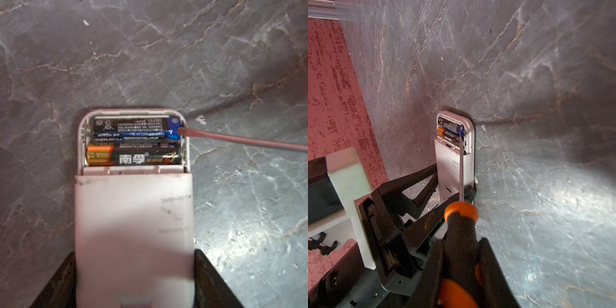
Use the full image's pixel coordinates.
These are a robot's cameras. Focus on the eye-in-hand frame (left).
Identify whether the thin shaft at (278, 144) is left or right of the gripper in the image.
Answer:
right
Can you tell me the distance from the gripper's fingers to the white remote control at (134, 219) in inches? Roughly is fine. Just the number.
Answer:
1
